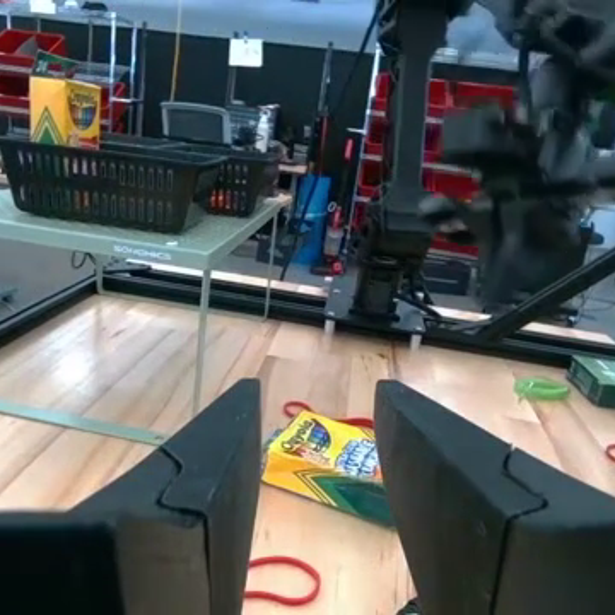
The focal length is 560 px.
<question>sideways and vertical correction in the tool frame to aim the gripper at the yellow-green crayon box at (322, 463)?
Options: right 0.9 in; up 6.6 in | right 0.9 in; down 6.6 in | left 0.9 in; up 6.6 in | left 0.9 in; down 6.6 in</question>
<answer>right 0.9 in; down 6.6 in</answer>
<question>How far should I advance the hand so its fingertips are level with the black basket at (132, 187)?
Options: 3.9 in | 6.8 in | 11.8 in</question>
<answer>11.8 in</answer>
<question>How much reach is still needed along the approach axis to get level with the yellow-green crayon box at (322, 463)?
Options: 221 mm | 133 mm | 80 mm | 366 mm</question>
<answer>221 mm</answer>
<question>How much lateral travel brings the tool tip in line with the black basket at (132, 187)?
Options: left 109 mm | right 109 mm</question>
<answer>left 109 mm</answer>
